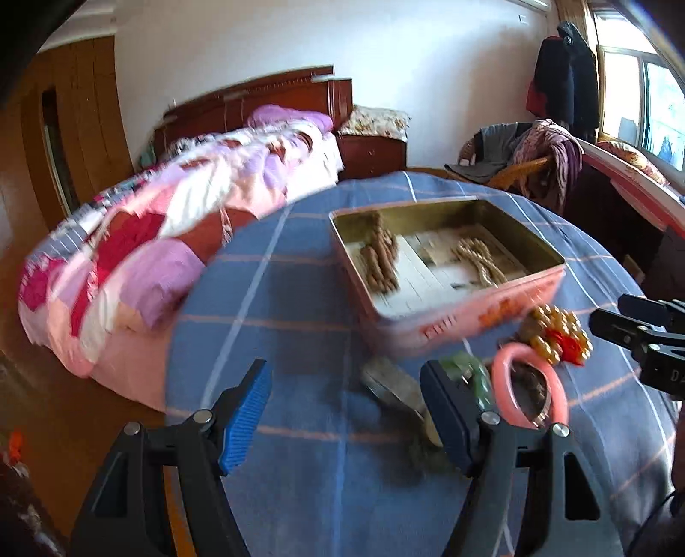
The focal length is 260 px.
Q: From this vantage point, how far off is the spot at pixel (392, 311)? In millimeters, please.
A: 210 mm.
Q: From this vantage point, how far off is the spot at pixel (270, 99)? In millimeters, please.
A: 1644 mm.
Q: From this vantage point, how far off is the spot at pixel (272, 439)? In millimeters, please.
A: 131 mm.
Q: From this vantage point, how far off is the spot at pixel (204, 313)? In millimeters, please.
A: 210 mm.
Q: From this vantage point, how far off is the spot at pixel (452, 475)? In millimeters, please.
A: 111 mm.
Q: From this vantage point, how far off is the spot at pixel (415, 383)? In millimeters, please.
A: 141 mm.
